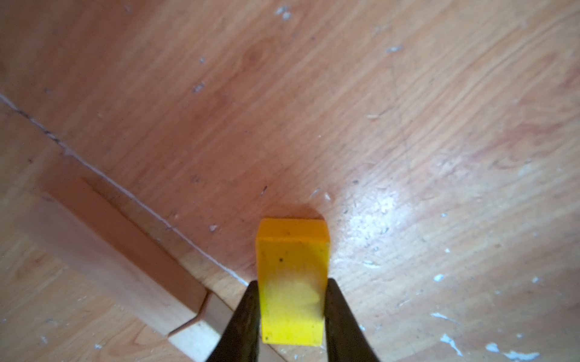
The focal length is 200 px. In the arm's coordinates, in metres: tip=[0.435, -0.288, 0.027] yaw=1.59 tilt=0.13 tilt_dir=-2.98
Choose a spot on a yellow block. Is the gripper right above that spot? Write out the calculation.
Yellow block: pixel (293, 282)
Going straight down, the gripper lands at: (293, 289)
Gap right in the picture ≈ 0.000 m
Gap up in the picture ≈ 0.012 m
Picture right, in the arm's axes = (cos(yaw), sin(yaw)) = (cos(1.59), sin(1.59)) = (-0.019, 1.000)
Picture up, in the arm's axes = (-sin(yaw), cos(yaw)) = (-1.000, -0.019)
Move = gap right × picture right + gap up × picture up = 0.000 × (-0.019, 1.000) + 0.012 × (-1.000, -0.019) = (-0.012, 0.000) m
New position = tip + move = (0.435, -0.288) + (-0.012, 0.000) = (0.423, -0.288) m
Distance to move = √((-0.012)² + 0.000²) = 0.012 m
Lined up (within 0.02 m)? 0.012 < 0.02, so yes
